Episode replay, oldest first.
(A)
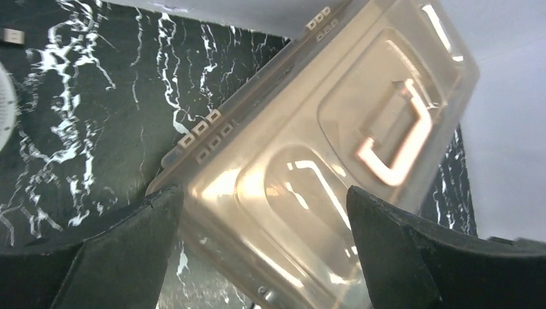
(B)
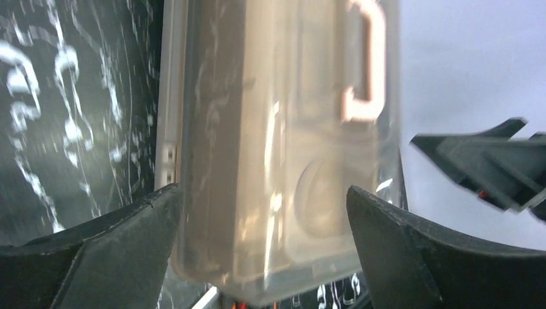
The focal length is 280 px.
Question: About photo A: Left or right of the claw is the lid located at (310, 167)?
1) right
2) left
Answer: 1

